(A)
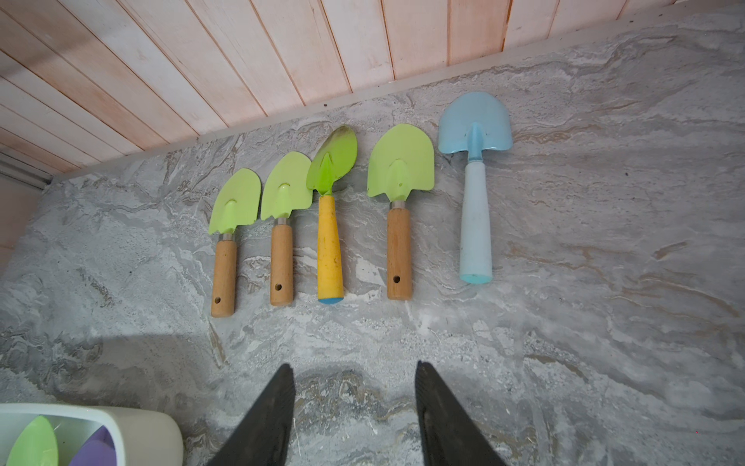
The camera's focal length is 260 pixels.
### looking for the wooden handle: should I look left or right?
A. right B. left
B

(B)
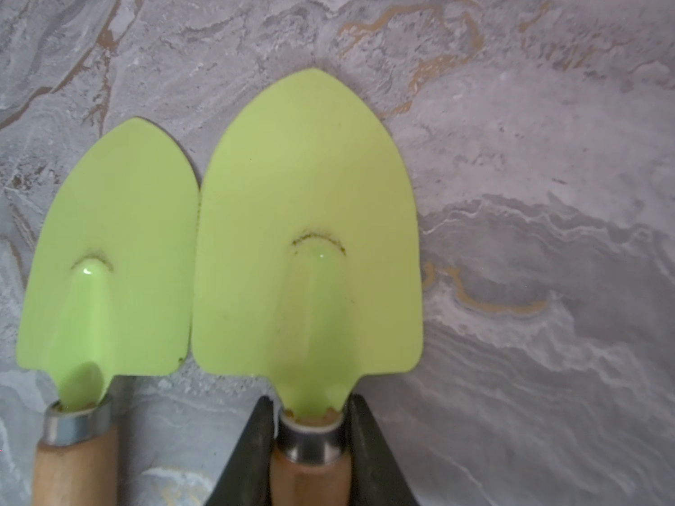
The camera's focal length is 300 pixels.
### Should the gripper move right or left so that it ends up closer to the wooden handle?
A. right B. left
B

